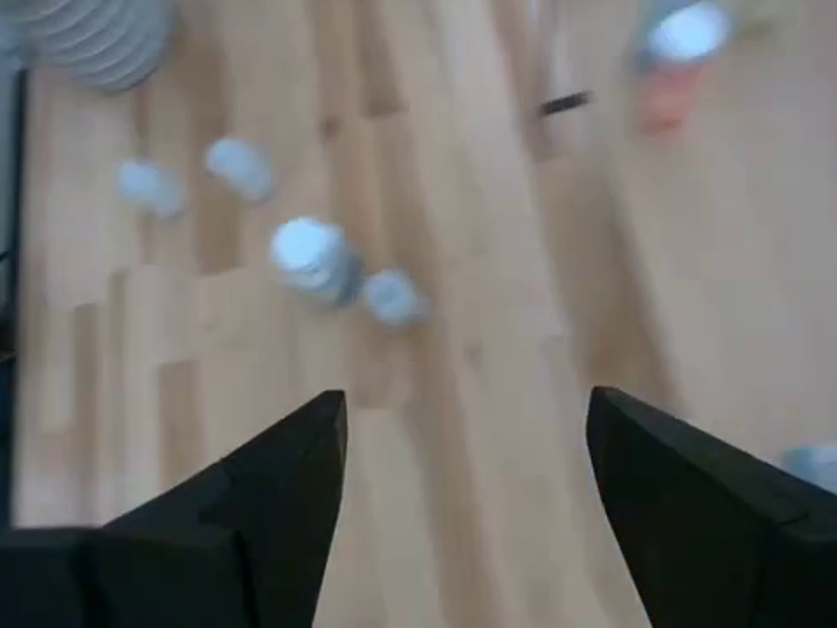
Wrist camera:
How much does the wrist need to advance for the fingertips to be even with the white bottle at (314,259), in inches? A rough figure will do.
12 in
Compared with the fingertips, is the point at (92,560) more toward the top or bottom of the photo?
bottom
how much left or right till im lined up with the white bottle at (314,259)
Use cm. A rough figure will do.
left by 9 cm
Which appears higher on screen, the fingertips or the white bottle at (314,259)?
the white bottle at (314,259)
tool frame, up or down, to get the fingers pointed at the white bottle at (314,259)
down
